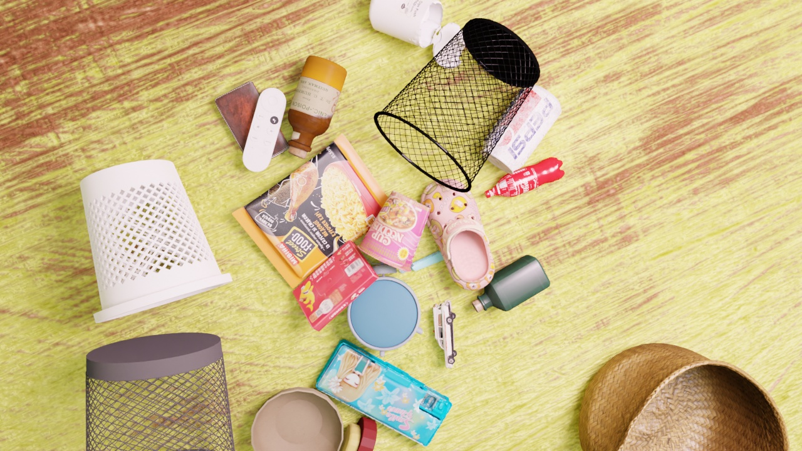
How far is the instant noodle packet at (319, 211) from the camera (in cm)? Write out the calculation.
Edge pixels: (261, 250), (368, 170)
Physical span parallel to the image plane ≈ 22.2 cm
Apparent span = sqrt((368 - 261)^2 + (250 - 170)^2) = 134 px
Focal length ≈ 570 px
Depth = focal length * physical span / apparent span = 570 * 22.2 / 134 = 94.4 cm
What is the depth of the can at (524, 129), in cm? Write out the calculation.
Edge pixels: (550, 93), (500, 169)
Physical span parallel to the image plane ≈ 15.2 cm
Apparent span = sqrt((550 - 500)^2 + (169 - 93)^2) = 91 px
Depth = focal length * physical span / apparent span = 570 * 15.2 / 91 = 95.2 cm
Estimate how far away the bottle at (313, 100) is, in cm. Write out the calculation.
Edge pixels: (328, 60), (296, 156)
Physical span parallel to the image plane ≈ 16.2 cm
Apparent span = sqrt((328 - 296)^2 + (156 - 60)^2) = 101 px
Depth = focal length * physical span / apparent span = 570 * 16.2 / 101 = 91.4 cm
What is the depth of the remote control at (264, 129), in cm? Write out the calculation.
Edge pixels: (277, 88), (253, 172)
Physical span parallel to the image plane ≈ 13.9 cm
Apparent span = sqrt((277 - 253)^2 + (172 - 88)^2) = 87 px
Depth = focal length * physical span / apparent span = 570 * 13.9 / 87 = 91.1 cm
